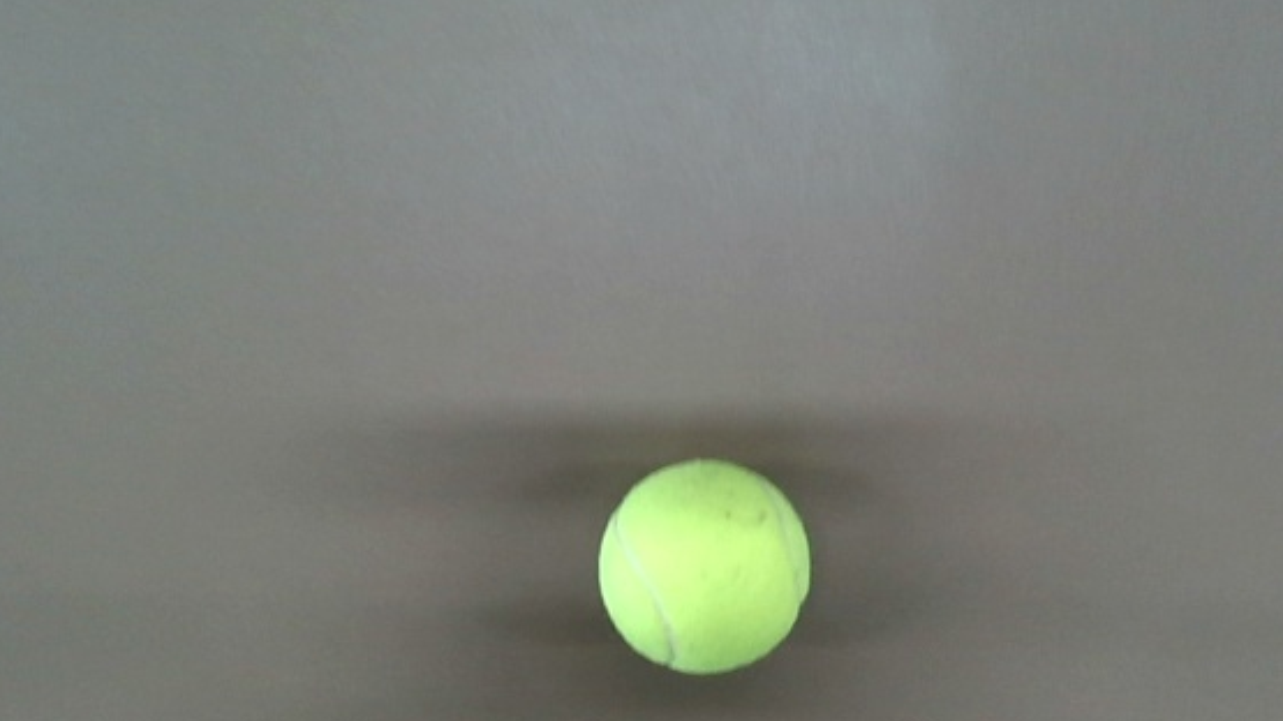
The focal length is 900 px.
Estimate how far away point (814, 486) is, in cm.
30.4
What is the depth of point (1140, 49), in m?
0.28
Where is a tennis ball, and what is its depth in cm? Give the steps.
Pixel: (706, 553)
Endpoints: (703, 461), (703, 673)
Size in pixels = 673 - 461 = 212 px
True size ≈ 6.6 cm
Depth = focal length * true size / size in pixels = 900 * 6.6 / 212 = 28.0 cm
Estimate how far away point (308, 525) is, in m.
0.31
